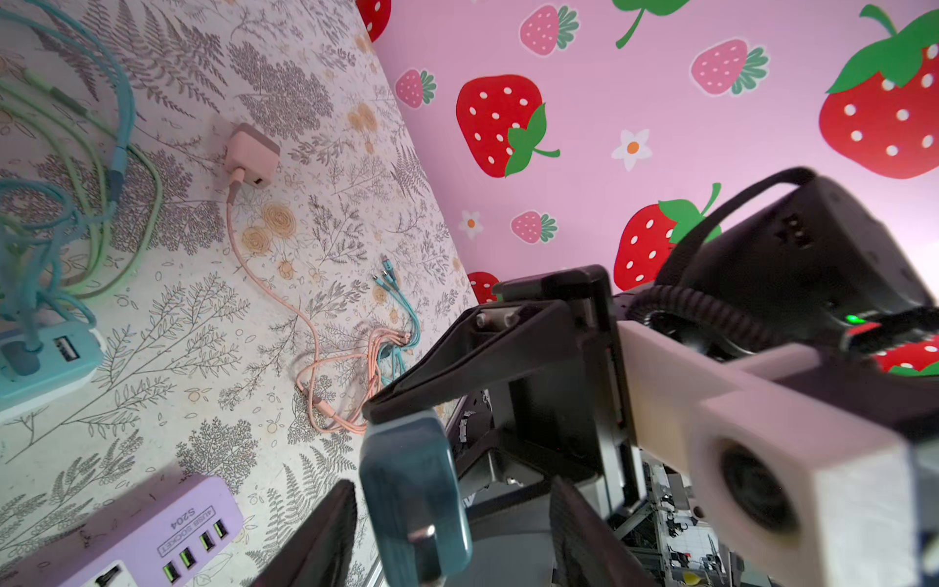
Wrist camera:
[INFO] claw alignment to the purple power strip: 0.19 meters to the left, then 0.14 meters down
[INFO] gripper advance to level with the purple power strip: 0.06 meters
